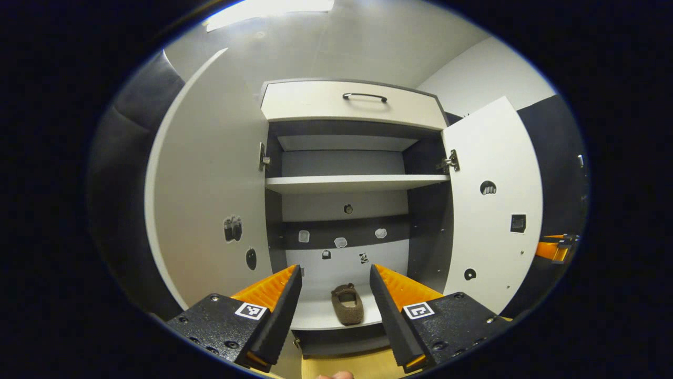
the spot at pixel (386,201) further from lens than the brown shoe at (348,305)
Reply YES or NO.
YES
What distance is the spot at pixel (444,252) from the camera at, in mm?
Around 390 mm.
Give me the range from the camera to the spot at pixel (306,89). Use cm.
Looks like 35 cm.
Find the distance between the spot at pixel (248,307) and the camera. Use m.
About 0.06 m.
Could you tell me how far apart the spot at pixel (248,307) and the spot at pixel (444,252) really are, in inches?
It's about 20 in.
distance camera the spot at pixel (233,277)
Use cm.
The depth is 15 cm.
